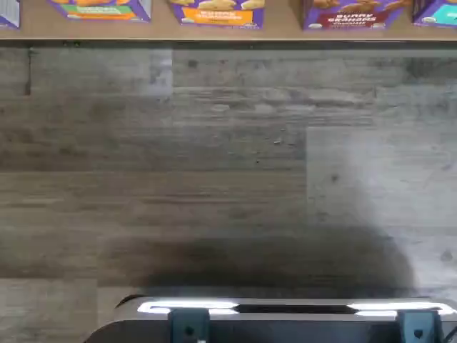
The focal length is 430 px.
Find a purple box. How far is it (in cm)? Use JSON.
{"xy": [350, 15], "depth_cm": 64.6}
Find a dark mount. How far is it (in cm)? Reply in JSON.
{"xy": [189, 326], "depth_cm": 48.8}
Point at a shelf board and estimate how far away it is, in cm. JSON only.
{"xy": [286, 32], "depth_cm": 72.4}
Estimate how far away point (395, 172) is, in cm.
79.0
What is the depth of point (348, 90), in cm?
79.0
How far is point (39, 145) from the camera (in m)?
0.805
